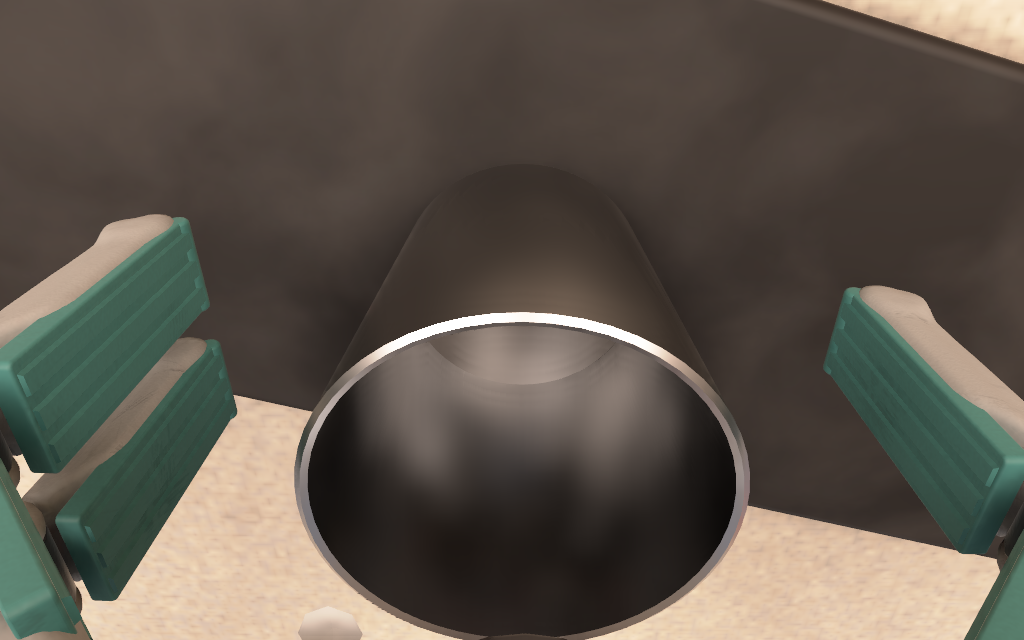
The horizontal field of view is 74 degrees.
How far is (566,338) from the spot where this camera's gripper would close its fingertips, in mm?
42

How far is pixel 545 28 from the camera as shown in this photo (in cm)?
14.4

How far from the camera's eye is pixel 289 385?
0.193m

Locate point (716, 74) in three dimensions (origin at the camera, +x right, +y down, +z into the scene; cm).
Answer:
(4.5, -5.4, 14.9)

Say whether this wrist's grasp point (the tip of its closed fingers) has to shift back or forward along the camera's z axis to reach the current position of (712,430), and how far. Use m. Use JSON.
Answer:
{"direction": "back", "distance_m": 0.021}

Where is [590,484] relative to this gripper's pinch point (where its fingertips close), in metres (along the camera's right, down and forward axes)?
(0.015, 0.035, 0.014)

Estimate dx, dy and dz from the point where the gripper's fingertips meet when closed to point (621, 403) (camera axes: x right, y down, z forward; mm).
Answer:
(23, 19, 25)

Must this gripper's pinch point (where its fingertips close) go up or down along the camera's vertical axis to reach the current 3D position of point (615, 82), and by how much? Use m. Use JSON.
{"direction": "up", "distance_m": 0.053}

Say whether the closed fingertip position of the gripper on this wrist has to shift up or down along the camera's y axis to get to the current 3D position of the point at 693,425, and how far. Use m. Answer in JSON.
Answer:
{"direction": "down", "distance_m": 0.018}

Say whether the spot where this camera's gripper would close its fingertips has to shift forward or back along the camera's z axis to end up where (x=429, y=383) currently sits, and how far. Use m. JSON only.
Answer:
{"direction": "forward", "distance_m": 0.032}

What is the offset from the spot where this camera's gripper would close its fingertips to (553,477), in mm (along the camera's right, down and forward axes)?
(7, 35, 20)

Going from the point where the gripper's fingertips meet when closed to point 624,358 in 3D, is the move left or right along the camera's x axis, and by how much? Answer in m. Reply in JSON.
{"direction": "right", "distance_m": 0.025}

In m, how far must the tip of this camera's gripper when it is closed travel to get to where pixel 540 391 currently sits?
0.049

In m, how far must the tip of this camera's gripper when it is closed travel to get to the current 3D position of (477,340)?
0.043

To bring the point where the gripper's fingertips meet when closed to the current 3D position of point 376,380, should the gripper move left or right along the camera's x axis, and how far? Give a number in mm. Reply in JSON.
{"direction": "left", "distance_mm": 30}

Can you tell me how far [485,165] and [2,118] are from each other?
4.39 inches

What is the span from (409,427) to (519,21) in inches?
3.56

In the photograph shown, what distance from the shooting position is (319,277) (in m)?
0.176

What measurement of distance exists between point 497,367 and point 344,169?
0.063 meters

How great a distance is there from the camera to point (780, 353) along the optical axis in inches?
7.29
